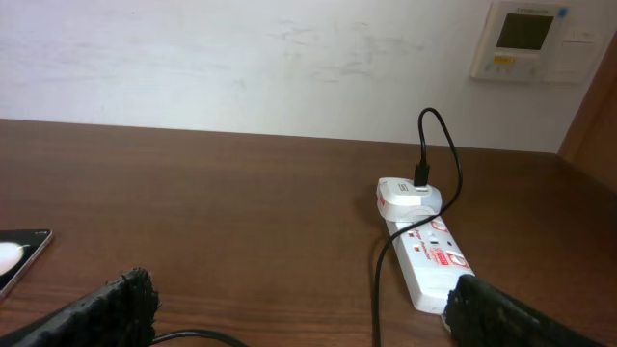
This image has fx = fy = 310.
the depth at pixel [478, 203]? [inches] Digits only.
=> 18.0
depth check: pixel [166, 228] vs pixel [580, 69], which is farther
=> pixel [580, 69]
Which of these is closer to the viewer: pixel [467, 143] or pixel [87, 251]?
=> pixel [87, 251]
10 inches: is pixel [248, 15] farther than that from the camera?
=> yes
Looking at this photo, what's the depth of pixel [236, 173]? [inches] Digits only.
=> 19.0
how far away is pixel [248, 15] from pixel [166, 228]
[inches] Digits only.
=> 14.5
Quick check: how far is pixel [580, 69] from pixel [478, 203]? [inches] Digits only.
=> 13.7
